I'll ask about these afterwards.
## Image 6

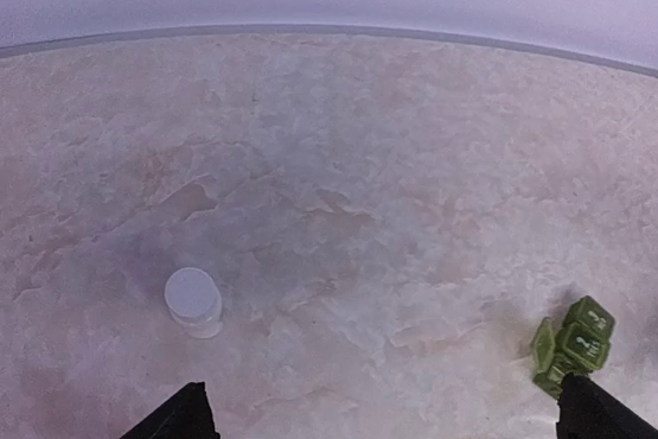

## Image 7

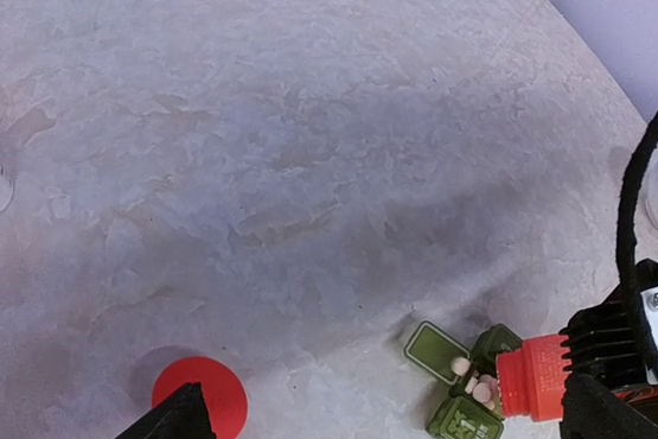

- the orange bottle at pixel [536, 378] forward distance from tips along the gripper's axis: 0.077 m.
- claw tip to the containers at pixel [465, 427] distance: 0.161 m.
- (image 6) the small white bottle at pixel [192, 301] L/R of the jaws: Left.
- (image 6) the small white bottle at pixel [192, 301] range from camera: 0.211 m.
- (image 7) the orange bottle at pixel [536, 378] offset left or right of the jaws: Right 0.084 m.
